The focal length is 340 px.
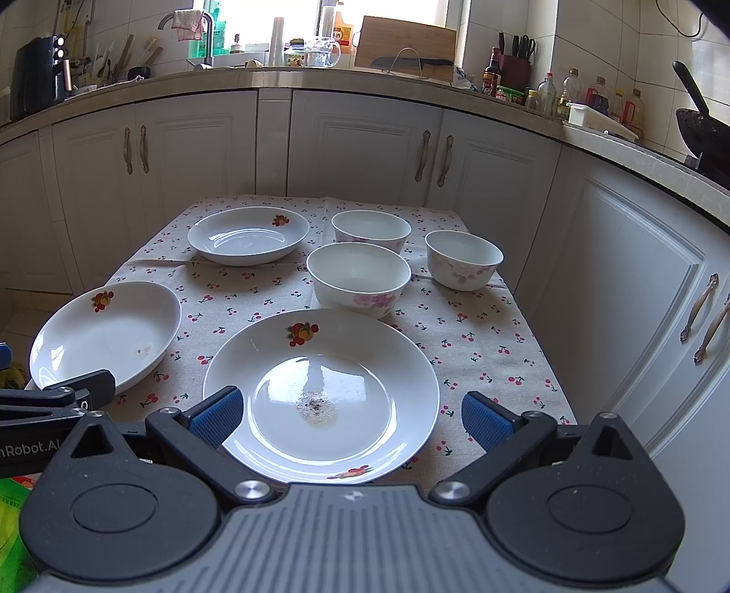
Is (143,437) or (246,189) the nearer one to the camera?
(143,437)

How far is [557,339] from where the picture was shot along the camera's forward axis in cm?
81.9

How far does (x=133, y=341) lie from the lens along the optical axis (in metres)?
0.30

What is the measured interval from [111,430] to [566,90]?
52.99 inches

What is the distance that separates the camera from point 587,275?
2.296ft

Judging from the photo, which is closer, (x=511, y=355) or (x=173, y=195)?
(x=511, y=355)

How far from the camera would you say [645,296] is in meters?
0.51

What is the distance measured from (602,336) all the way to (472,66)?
1.07 m

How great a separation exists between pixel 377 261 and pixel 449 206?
0.60 metres

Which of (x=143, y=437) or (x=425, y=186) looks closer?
(x=143, y=437)

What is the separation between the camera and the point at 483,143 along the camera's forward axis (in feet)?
2.55

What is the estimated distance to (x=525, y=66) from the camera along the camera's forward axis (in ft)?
3.00

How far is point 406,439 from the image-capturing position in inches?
9.02

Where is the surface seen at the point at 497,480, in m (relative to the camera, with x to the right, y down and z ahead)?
(0.030, 0.035, 0.060)

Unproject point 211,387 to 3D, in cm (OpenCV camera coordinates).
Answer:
(-10.8, 5.6, 23.8)

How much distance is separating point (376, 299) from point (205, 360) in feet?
0.57

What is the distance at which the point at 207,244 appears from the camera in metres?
0.47

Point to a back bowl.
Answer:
[371,230]
